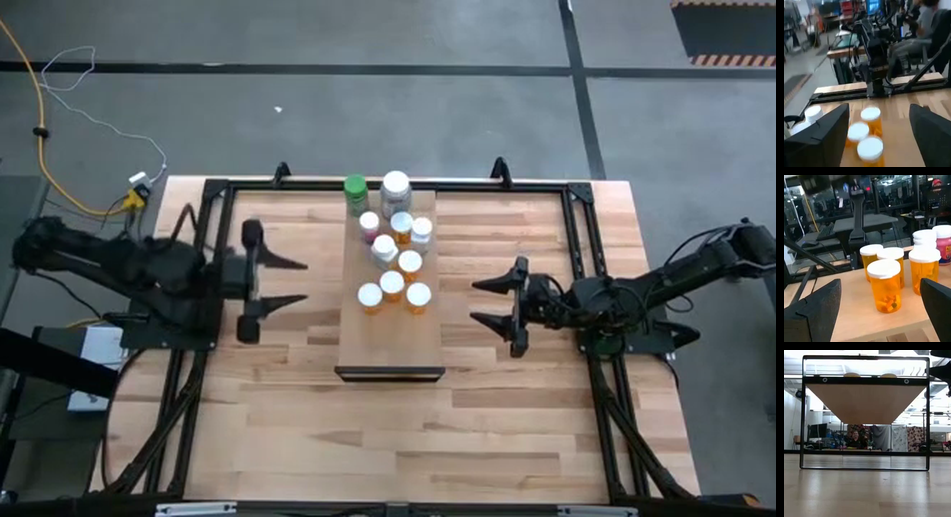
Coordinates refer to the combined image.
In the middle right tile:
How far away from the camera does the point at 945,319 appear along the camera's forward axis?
76 mm

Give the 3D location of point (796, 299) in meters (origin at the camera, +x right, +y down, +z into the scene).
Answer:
(-0.106, 0.061, 0.225)

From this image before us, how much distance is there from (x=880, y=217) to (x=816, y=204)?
2422 mm

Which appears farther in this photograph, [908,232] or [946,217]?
[908,232]

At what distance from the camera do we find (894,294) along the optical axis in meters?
0.203

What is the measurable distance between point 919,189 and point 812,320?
149.45 inches

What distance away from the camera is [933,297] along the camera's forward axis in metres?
0.086

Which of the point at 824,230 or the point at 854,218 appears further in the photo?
the point at 824,230

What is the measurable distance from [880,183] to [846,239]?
2737 mm

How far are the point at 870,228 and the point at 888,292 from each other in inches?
34.72

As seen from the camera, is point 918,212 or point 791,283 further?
point 918,212

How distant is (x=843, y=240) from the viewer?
102.3cm

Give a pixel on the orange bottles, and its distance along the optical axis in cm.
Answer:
(886, 286), 19.5 cm

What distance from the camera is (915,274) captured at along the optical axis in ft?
0.754

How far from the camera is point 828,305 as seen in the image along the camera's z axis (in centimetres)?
8.0

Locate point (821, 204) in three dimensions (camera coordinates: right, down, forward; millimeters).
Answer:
(-989, -1159, 3225)

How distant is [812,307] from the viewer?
64 mm

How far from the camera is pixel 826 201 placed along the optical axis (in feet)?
10.530
